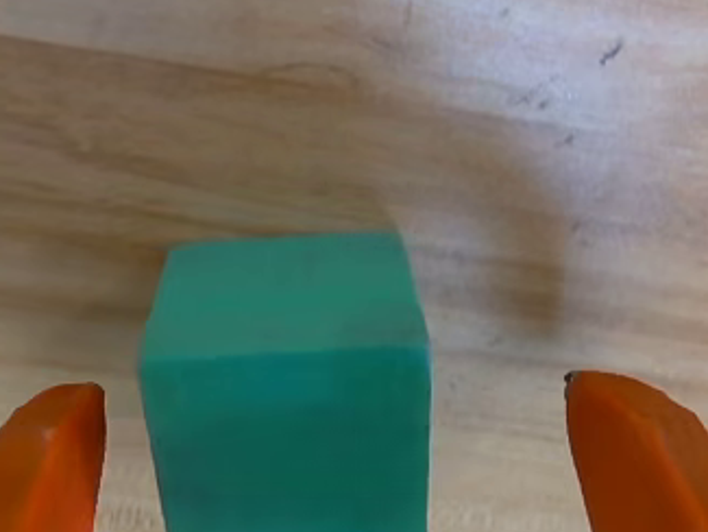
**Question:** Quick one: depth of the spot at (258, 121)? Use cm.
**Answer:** The depth is 14.4 cm.

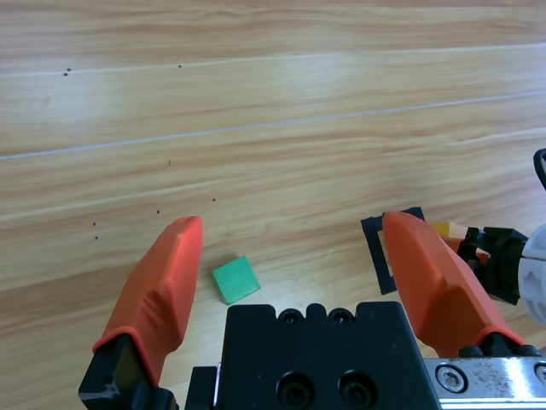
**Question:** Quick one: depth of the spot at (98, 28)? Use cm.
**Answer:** The depth is 42.5 cm.

